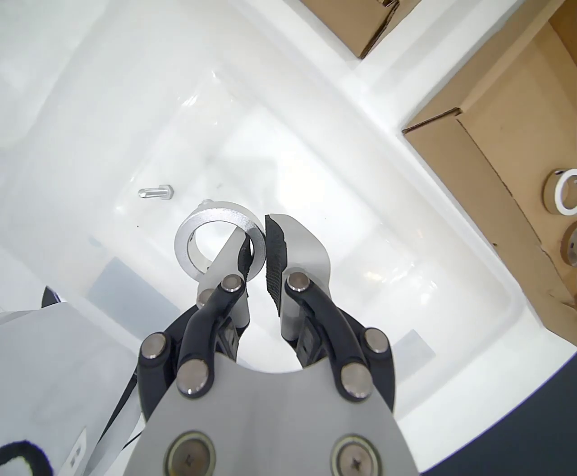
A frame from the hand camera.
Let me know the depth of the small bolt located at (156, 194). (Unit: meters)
0.185 m
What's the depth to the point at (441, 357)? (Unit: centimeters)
24.6 cm
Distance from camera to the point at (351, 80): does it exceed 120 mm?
yes
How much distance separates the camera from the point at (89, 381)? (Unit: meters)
0.219 m
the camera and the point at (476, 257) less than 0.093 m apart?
no
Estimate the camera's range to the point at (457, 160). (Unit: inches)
6.1 in
